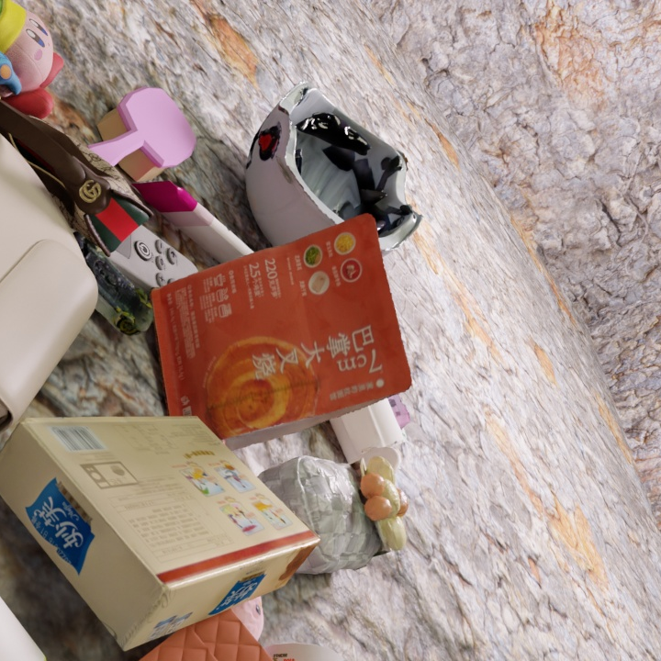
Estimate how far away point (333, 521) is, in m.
0.755
